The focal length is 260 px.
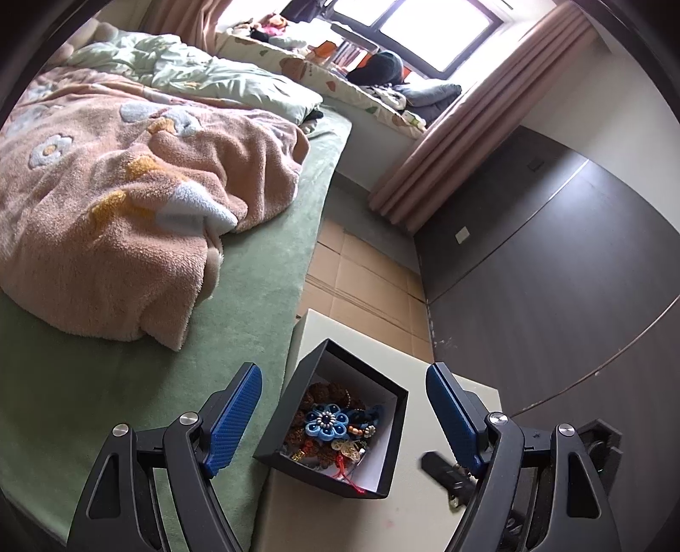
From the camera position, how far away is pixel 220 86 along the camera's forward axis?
1.513 ft

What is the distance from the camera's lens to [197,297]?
0.684 ft

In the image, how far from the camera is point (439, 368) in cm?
10.4

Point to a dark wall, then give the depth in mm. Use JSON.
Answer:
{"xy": [553, 297], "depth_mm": 706}

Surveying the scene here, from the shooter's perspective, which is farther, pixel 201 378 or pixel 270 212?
pixel 270 212

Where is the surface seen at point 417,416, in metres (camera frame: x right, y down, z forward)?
(0.099, 0.161, 0.309)

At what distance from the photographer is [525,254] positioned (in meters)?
0.89

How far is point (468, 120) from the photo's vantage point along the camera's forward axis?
3.590ft

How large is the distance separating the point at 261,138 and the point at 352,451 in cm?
41.9

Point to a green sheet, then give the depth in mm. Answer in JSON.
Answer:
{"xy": [128, 382], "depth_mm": 152}

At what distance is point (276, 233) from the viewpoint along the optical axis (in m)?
0.37

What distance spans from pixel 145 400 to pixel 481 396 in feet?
1.64

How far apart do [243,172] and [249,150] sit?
0.131 ft

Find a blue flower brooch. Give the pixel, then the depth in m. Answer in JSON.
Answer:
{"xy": [324, 423], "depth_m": 0.198}

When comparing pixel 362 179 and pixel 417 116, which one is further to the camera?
pixel 362 179

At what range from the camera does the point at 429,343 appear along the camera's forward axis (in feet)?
3.91

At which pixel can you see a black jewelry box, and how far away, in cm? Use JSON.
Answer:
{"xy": [293, 414], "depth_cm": 17.2}

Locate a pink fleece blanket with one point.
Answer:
(106, 221)

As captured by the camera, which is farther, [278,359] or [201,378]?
[278,359]

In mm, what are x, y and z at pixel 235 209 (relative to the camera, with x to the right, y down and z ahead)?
(-124, -99, 275)

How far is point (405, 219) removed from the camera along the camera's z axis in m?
1.68

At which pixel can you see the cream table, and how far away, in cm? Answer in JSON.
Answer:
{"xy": [408, 514], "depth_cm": 21.1}

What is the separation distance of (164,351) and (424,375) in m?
0.34
